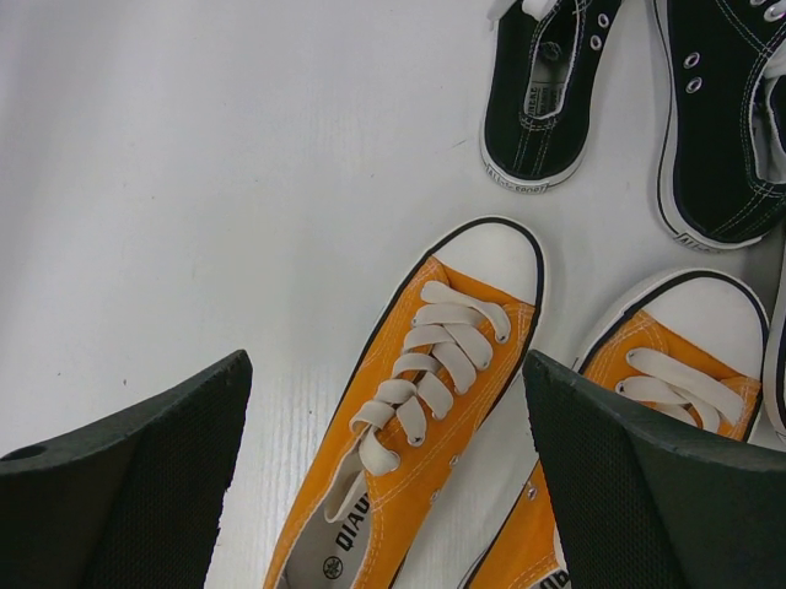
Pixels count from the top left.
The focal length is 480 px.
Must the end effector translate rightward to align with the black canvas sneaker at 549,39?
Yep
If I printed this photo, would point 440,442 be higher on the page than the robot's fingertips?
Nope
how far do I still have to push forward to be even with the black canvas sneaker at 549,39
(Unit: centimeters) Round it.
21
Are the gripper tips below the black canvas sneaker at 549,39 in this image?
Yep
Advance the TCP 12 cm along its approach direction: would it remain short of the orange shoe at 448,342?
Nope
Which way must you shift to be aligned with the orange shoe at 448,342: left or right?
right
